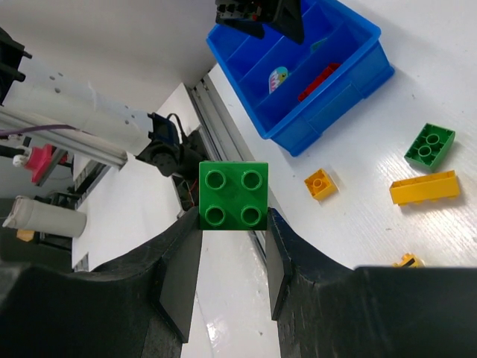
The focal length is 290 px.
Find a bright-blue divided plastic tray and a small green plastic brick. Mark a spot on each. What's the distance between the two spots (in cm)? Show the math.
Bright-blue divided plastic tray: at (294, 123), depth ≈ 40.8 cm
Small green plastic brick: at (232, 188), depth ≈ 13.2 cm
Offset across the image ≈ 10.8 cm
Depth offset = 40.8 - 13.2 = 27.6 cm
Distance = √(offset across the image² + depth offset²) = √(10.8² + 27.6²) = 29.6 cm
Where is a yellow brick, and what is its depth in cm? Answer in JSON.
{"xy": [434, 186], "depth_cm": 30.3}
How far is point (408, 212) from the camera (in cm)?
34.0
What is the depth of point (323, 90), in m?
0.37
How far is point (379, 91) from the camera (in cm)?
41.4
